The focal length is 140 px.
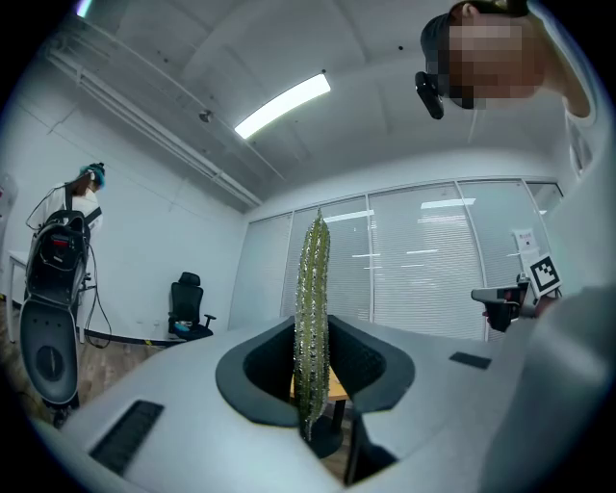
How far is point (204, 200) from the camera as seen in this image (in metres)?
2.256

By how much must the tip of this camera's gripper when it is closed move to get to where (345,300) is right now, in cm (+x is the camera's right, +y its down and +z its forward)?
(36.5, 55.3, 133.7)

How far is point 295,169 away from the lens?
2.677m

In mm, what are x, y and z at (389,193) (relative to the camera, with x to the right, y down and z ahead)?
(988, -629, 1617)

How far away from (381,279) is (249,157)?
3056mm

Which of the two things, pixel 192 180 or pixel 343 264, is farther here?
pixel 192 180

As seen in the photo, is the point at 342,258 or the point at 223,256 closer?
the point at 342,258

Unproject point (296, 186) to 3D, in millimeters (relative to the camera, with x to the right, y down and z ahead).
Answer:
(-227, -1021, 2470)

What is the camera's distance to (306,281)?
91 mm

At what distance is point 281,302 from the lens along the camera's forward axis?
1.803 metres

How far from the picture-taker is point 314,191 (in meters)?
2.213

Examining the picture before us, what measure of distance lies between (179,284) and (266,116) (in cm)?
251.8

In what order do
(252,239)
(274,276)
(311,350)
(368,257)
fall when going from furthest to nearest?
(252,239)
(274,276)
(368,257)
(311,350)

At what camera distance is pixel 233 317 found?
7.017 feet

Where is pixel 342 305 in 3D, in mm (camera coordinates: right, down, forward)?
(343, 658, 1443)

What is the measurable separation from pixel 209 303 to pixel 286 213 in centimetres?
201.0

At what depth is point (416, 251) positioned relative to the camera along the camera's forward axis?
1.264 meters

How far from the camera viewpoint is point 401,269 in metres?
1.283

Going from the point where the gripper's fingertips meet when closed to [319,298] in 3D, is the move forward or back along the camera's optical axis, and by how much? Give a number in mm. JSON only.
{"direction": "back", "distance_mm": 25}

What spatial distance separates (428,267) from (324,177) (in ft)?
6.231

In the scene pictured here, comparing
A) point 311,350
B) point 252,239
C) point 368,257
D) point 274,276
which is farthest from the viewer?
point 252,239

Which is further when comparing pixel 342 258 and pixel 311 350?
pixel 342 258

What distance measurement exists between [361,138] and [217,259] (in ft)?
11.014

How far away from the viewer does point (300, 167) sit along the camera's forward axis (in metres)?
2.644

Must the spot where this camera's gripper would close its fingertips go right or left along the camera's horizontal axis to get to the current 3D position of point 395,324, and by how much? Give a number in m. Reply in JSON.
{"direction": "right", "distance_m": 0.782}

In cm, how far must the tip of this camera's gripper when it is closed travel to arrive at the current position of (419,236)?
163.8

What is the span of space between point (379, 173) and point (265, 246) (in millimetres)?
2039
